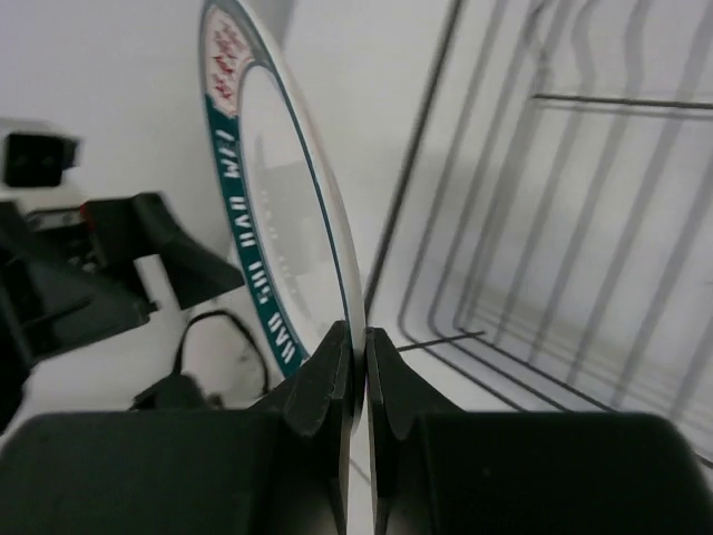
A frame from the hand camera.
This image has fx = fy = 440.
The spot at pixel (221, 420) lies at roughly 3 cm from the camera.
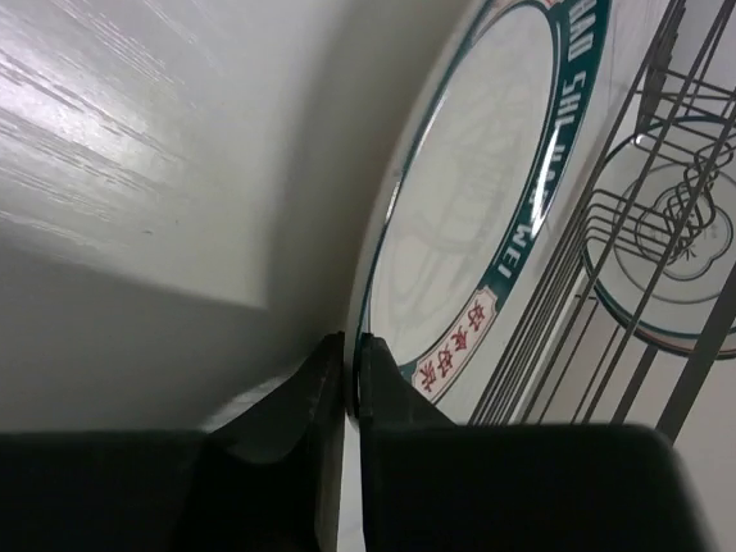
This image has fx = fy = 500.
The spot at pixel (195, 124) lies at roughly 8 cm from the camera.
